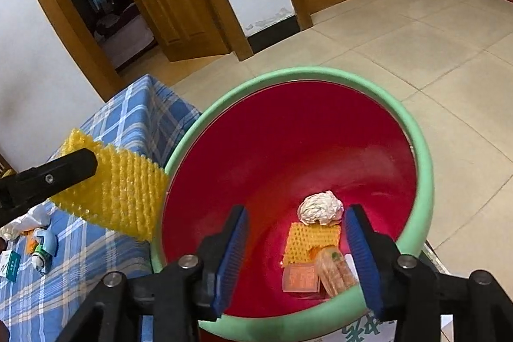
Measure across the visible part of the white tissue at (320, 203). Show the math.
True span ~ 4.7 cm
Endpoints: (320, 192), (320, 223)
Span in the image = 223 - 192 = 31 px
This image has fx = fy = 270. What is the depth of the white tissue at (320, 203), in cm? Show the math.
Depth = focal length * true span / span in the image = 270 * 4.7 / 31 = 40.9 cm
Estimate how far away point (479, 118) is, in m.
0.785
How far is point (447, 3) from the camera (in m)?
1.442
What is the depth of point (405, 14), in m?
1.451
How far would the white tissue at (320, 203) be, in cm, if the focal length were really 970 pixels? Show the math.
Depth = focal length * true span / span in the image = 970 * 4.7 / 31 = 147.1 cm
